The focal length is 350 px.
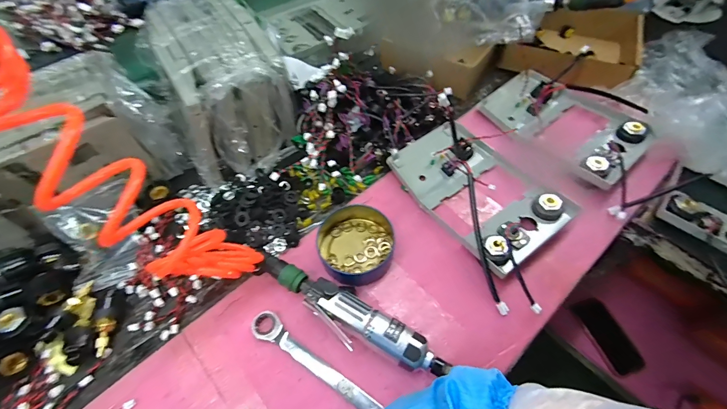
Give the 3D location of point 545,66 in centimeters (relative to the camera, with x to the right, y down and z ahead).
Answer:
(32.1, -24.4, 61.2)

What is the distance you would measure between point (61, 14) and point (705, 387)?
63.46 inches

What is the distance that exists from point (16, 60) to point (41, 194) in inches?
4.30

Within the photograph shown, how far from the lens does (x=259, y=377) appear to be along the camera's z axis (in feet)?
1.25

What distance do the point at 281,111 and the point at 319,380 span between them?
339 millimetres

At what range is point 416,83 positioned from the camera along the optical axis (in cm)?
57.7

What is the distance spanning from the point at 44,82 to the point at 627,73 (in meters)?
0.83

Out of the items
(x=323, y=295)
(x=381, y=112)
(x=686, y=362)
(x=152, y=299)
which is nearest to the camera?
(x=323, y=295)

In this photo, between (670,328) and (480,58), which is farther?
(670,328)

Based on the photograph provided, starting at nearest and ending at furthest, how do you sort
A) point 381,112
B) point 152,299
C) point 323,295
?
point 323,295, point 152,299, point 381,112

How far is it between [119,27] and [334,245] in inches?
28.77

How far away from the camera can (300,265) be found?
456 millimetres

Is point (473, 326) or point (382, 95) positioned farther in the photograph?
point (382, 95)

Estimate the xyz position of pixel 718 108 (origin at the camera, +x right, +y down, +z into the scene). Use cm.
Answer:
(45.5, -12.2, 44.3)

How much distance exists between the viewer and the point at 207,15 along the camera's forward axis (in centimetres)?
50.5

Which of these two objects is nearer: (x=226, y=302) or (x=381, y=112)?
(x=226, y=302)

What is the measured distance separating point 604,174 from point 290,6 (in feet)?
2.02

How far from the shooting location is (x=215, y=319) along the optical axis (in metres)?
0.41

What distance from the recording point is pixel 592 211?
485 millimetres

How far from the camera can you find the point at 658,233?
465 mm

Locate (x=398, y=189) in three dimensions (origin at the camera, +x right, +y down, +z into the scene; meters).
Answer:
(0.052, -0.021, 0.509)

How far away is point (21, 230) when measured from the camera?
17.42 inches

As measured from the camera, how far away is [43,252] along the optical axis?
44.4 cm
